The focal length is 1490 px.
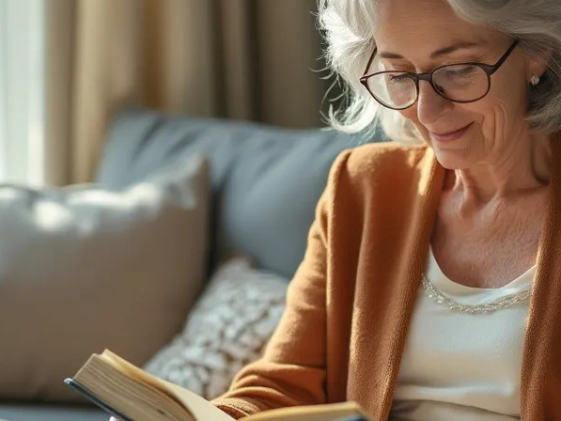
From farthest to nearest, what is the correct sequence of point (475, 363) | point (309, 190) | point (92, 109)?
point (92, 109) > point (309, 190) > point (475, 363)

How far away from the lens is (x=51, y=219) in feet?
8.57

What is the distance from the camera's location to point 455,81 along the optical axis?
173 cm

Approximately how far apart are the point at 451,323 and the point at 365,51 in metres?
0.38

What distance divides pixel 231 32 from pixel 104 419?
1128 mm

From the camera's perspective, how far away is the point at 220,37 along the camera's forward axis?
10.9ft

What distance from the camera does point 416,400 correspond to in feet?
5.84

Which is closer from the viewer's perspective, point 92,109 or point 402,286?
point 402,286

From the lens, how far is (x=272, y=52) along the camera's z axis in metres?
3.32

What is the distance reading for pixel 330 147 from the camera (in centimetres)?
250

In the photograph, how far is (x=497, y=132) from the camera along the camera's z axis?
5.81 ft

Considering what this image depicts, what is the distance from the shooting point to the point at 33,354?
2.51 metres

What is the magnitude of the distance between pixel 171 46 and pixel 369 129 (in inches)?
34.4

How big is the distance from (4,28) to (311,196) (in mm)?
1135

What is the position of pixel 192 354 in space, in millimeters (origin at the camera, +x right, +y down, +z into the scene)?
(-139, 228, 2357)

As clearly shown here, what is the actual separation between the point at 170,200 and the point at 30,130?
820 mm

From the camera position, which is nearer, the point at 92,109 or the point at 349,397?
the point at 349,397

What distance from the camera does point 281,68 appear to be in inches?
130

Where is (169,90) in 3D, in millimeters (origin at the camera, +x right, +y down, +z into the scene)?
(-240, -259, 3238)

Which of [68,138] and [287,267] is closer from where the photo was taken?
[287,267]

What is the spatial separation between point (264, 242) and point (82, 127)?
79 centimetres

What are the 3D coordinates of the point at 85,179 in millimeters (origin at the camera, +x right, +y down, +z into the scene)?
(-414, -67, 3187)

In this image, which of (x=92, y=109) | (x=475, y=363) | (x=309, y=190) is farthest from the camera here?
(x=92, y=109)
